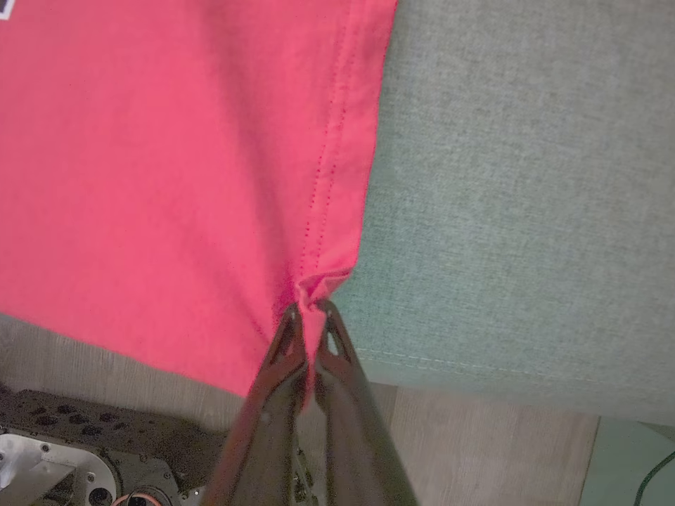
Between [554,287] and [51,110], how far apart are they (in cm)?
23.1

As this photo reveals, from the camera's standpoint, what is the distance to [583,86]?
0.145 m

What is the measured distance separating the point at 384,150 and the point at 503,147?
0.157 feet

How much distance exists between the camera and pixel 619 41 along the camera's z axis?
0.472ft

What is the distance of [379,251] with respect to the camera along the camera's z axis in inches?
6.05

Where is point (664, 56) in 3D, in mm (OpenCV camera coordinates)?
(132, -80, 145)

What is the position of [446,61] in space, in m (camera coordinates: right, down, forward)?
(0.044, -0.077, 0.143)

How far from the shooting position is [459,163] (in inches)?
5.84

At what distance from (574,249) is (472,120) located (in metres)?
0.071

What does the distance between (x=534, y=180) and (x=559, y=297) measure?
2.01 inches

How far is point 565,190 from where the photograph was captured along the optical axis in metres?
0.152

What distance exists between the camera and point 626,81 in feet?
0.477

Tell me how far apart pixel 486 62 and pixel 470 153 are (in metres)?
0.036

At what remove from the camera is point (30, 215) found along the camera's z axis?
5.19 inches

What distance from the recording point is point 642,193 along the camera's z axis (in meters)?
0.152

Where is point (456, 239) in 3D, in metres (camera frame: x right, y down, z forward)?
(0.050, -0.006, 0.153)

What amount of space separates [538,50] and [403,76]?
5.4 centimetres

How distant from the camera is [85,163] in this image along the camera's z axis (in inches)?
5.48
